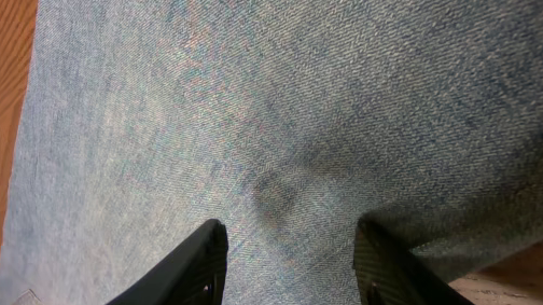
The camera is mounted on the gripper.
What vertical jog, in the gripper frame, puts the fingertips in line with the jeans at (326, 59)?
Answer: up: 4.7 cm
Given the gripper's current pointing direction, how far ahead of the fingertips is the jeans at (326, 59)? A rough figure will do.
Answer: 1 centimeter
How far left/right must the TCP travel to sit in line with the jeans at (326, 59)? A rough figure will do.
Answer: right: 1 centimeter
